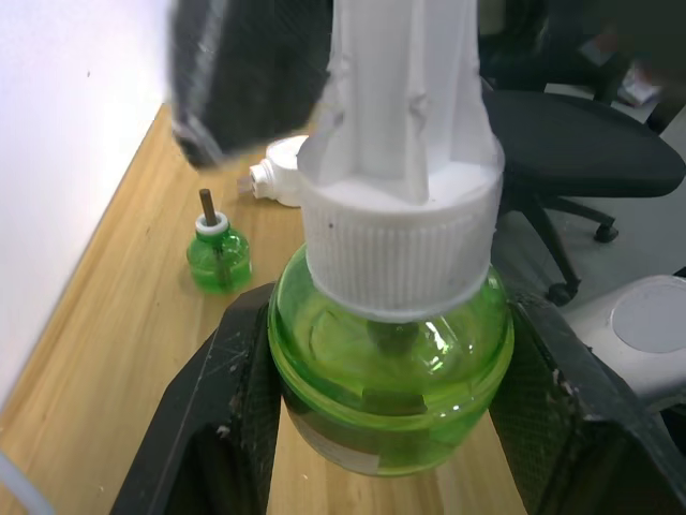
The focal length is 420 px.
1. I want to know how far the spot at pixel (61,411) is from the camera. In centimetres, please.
23.8 centimetres
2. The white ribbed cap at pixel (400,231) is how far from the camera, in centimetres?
5.2 centimetres
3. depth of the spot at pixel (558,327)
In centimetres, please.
6.9 centimetres
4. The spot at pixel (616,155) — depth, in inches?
33.4 inches
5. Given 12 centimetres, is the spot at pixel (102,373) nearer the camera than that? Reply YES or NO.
NO
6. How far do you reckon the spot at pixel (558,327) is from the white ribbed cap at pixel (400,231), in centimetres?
3.7 centimetres
